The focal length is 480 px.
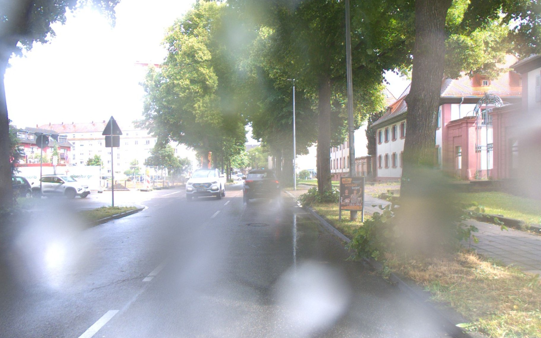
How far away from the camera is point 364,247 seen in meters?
8.11

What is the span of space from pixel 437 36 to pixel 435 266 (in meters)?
3.44

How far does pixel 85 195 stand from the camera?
31842 millimetres

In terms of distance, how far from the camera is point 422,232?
298 inches

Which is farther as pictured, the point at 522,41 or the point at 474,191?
the point at 474,191

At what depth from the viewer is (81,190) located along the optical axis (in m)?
30.7

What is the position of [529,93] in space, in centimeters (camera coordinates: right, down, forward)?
(1454, -405, 2679)

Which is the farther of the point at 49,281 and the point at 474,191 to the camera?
the point at 474,191

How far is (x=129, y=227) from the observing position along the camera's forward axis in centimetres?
1327

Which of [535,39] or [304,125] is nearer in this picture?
[535,39]

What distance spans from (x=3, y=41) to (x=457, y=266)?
32.0ft

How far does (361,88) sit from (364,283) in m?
14.2

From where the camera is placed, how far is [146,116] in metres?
47.6

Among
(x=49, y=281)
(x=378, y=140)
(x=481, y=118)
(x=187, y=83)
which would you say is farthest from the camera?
(x=378, y=140)

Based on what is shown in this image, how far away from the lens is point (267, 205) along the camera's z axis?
2161 cm

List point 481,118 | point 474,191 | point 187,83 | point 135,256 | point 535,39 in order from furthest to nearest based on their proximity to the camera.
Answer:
point 187,83
point 481,118
point 474,191
point 535,39
point 135,256

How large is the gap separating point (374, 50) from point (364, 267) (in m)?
3.84

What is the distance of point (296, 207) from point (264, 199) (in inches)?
101

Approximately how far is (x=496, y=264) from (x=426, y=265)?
1.04 metres

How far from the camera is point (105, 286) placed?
647cm

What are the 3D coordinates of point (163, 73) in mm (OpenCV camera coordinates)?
(-9982, -8428, 44797)

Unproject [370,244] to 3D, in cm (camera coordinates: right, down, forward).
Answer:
(163, 119, 785)

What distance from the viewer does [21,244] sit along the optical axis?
1015 centimetres
